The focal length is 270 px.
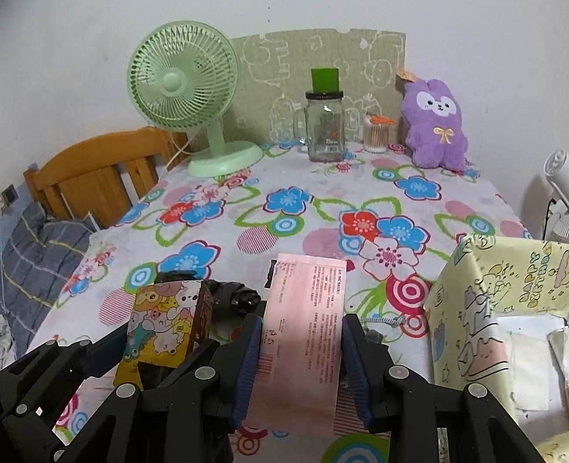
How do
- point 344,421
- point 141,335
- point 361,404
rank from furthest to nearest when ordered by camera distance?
point 344,421
point 141,335
point 361,404

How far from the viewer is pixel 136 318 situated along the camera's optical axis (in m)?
0.135

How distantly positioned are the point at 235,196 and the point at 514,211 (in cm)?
81.1

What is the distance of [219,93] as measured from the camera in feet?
1.335

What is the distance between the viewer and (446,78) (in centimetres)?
46.5

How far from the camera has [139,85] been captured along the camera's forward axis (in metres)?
0.385

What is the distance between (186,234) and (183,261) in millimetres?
57

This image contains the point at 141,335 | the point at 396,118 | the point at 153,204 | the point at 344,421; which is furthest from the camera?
the point at 396,118

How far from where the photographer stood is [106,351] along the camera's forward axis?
0.382ft

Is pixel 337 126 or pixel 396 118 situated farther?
pixel 396 118

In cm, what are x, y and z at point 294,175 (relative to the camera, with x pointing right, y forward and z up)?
(1.7, 47.8, 10.2)

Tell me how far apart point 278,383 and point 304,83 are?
61.2 cm

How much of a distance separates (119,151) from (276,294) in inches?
31.66

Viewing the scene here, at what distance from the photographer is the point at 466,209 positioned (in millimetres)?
345

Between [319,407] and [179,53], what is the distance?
0.481 m

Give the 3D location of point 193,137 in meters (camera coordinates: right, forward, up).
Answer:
(-0.251, 0.676, 0.260)

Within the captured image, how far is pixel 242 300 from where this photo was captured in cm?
22.7

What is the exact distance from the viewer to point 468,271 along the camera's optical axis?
0.133m

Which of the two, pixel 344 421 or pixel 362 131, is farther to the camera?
pixel 362 131

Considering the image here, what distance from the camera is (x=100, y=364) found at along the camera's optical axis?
11.0 centimetres

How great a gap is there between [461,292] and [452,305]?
16 mm

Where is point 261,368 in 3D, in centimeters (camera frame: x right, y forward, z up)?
(-1.0, 10.3, -5.8)
